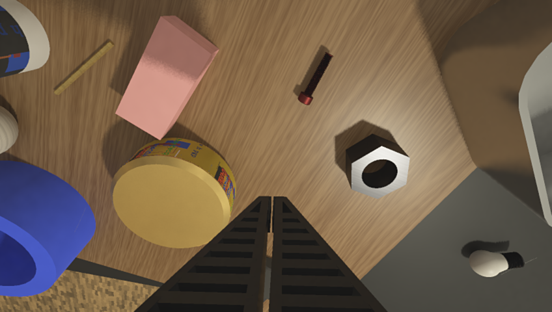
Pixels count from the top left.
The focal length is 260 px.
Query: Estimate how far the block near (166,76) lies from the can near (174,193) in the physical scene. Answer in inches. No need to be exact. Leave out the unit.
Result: 3
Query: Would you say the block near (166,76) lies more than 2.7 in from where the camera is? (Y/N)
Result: Y
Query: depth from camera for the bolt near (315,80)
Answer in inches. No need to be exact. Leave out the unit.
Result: 6
